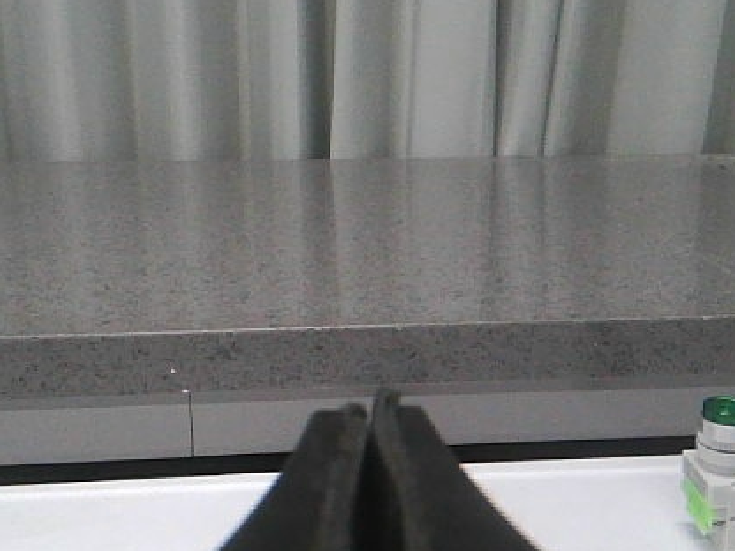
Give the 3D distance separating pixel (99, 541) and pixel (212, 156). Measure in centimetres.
71.0 centimetres
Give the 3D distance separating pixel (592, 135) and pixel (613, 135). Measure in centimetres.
2.9 centimetres
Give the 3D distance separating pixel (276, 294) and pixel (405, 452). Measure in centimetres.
47.4 centimetres
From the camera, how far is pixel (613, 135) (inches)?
46.7 inches
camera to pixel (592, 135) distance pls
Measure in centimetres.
118.4 centimetres
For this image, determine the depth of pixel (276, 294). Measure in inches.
22.3 inches
